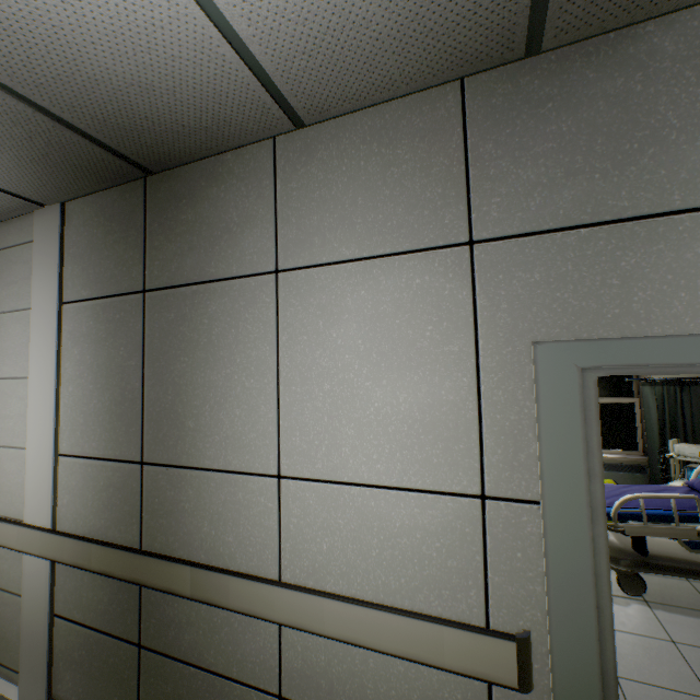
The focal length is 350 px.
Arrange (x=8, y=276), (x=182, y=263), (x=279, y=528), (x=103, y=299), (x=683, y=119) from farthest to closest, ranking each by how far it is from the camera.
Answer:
(x=8, y=276) > (x=103, y=299) > (x=182, y=263) > (x=279, y=528) > (x=683, y=119)

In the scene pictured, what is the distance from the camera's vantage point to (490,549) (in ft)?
4.37

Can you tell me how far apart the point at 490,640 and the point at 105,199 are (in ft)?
10.0

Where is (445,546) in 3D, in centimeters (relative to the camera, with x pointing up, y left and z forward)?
(-78, -38, 139)

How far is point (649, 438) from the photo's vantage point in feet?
15.9

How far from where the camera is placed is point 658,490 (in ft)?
11.3

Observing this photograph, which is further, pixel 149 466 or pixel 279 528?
pixel 149 466

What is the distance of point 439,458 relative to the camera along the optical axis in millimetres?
1417

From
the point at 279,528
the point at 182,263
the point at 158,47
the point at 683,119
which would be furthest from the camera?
the point at 182,263

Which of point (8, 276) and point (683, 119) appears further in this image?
point (8, 276)

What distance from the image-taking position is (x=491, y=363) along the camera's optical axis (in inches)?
53.6

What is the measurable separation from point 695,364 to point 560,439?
460 millimetres

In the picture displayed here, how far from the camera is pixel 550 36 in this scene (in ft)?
4.15

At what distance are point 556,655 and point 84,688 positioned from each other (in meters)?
2.65

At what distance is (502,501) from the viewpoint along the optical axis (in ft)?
4.34

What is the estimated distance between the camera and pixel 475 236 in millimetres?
1408

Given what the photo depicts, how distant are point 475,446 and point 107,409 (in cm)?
212

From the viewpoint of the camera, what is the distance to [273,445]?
1.70 m

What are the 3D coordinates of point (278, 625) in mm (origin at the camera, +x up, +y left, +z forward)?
(-1293, 337, 1646)

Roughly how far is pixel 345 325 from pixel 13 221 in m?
2.82

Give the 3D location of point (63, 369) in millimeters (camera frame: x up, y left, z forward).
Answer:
(-127, 1895, 2318)

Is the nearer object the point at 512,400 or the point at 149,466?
the point at 512,400

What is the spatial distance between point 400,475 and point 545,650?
763 millimetres
